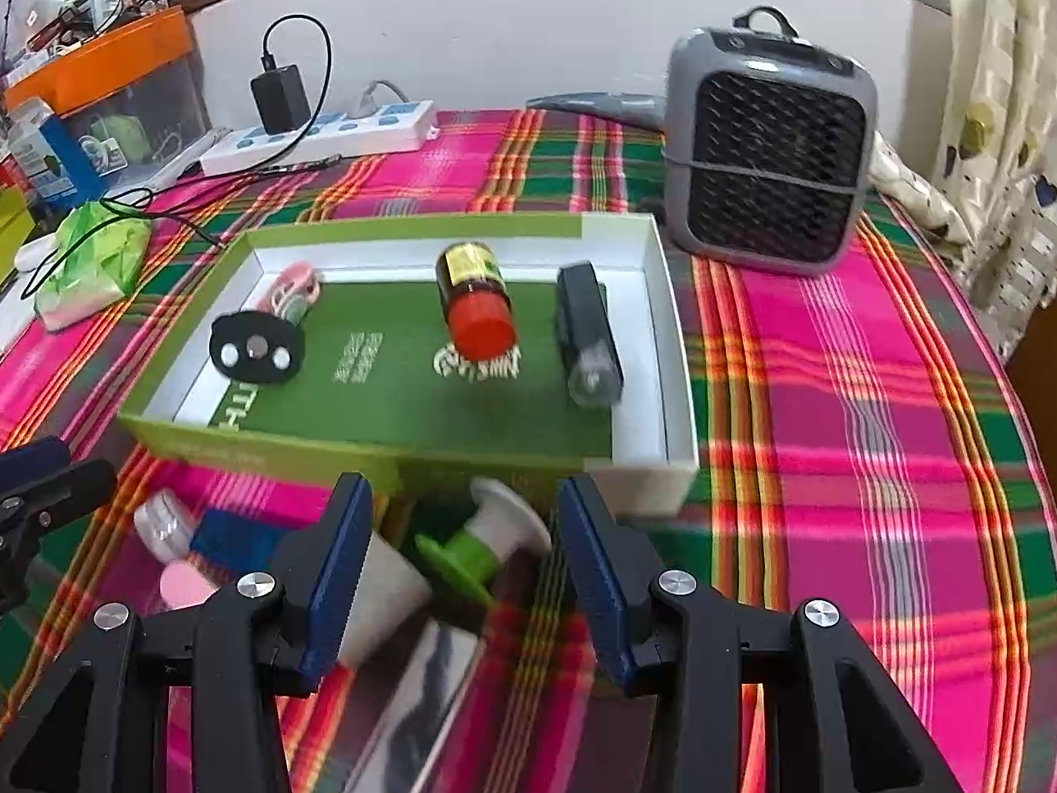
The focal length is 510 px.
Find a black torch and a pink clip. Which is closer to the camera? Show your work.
Black torch: pixel (588, 327), depth ≈ 19.9 cm
Pink clip: pixel (293, 290), depth ≈ 26.1 cm
Comparison: 19.9 < 26.1
Closer to the camera: black torch
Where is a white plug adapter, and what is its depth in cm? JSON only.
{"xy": [383, 598], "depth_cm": 14.3}
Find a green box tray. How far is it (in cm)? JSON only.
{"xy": [268, 446], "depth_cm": 17.6}
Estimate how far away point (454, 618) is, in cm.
15.3
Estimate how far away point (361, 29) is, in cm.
53.9
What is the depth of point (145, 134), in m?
0.526
